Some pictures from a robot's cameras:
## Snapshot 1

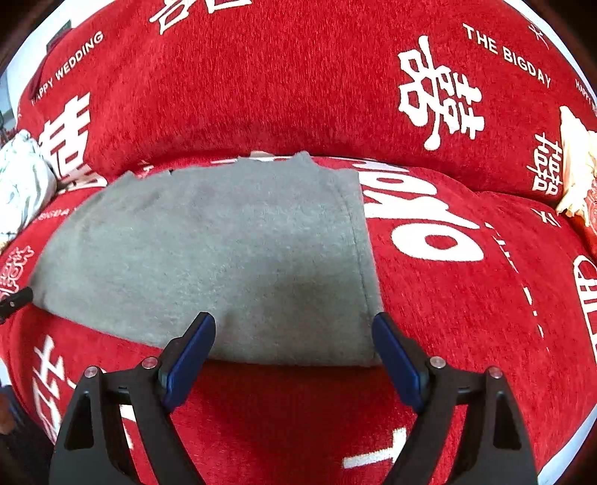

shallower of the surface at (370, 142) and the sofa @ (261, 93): the sofa @ (261, 93)
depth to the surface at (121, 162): 36.3 centimeters
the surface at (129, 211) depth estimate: 23.4 centimeters
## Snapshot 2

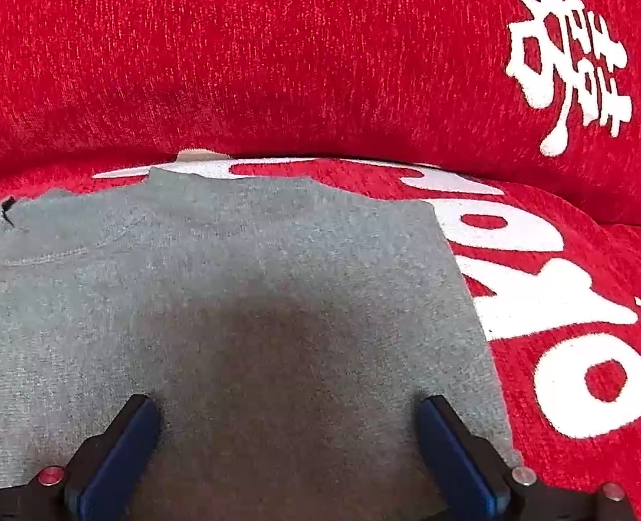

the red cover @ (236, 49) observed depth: 19.6 centimeters
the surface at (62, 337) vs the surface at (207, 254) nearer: the surface at (62, 337)
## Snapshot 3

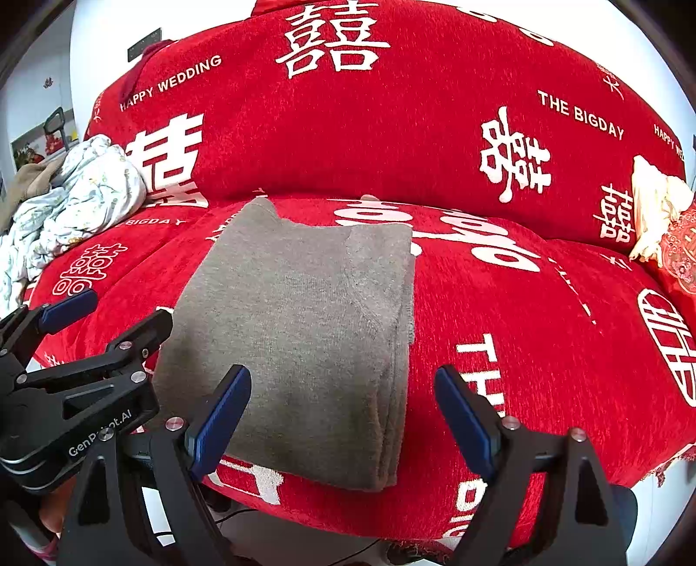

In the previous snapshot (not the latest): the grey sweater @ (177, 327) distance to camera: 13.4 centimeters
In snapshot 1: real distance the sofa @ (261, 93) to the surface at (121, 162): 33.6 centimeters
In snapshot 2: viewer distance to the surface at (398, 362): 12.4 centimeters
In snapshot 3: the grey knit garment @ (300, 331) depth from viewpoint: 17.7 centimeters
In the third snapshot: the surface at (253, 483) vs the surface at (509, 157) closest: the surface at (253, 483)
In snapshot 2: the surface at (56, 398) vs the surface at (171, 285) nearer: the surface at (56, 398)
